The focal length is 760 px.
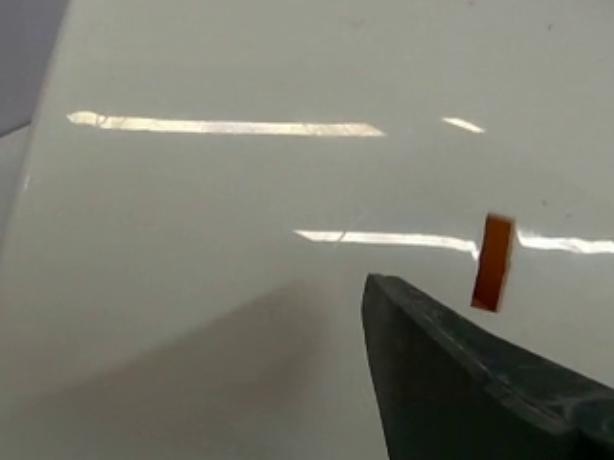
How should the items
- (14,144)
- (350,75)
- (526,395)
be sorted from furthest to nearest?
(14,144) → (350,75) → (526,395)

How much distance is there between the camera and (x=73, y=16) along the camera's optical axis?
0.162 m

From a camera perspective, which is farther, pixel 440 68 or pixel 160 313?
pixel 440 68

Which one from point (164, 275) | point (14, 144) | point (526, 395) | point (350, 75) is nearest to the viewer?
point (526, 395)

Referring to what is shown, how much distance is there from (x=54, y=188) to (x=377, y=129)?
7.5 cm

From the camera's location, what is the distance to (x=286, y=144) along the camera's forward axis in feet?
0.555

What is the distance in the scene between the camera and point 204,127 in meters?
0.164

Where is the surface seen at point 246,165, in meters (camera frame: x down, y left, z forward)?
(-0.014, 0.013, 0.165)

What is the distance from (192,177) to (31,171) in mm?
34

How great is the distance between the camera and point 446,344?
10.9 cm

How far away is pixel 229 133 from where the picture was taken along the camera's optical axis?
165mm

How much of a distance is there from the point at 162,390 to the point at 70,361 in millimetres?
21

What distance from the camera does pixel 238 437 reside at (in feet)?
0.565

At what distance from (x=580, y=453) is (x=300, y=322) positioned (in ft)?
0.317

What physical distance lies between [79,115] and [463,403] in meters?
0.098

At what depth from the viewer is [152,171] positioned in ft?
0.519

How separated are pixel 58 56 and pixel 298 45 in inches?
2.23

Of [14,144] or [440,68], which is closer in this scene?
[440,68]

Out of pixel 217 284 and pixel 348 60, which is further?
pixel 348 60

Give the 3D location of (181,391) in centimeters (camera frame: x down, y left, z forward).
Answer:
(3.6, 2.8, 16.5)

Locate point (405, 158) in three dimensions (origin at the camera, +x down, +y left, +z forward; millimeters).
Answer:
(-17, -22, 179)

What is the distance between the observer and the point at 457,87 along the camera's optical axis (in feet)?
0.631

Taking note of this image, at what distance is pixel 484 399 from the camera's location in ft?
0.311
